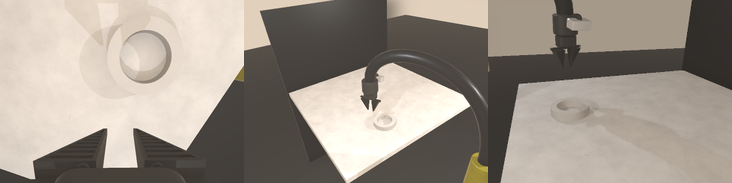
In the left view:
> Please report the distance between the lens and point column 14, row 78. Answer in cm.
It's roughly 23.2 centimeters from the lens.
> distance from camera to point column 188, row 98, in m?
It's roughly 0.245 meters from the lens.
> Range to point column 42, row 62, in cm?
Depth: 22.6 centimeters.
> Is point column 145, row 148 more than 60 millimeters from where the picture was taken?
Yes
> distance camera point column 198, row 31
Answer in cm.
Maybe 21.8 centimeters.
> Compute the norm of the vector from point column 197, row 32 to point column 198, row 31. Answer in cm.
0.2 centimeters
